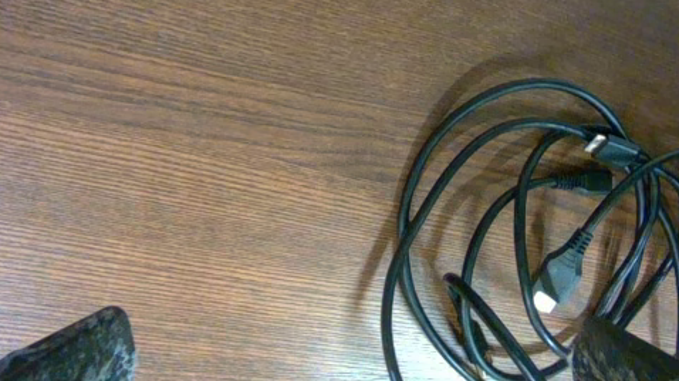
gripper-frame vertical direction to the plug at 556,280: down
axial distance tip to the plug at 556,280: 13.9 centimeters
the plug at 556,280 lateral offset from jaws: right: 11.1 centimeters
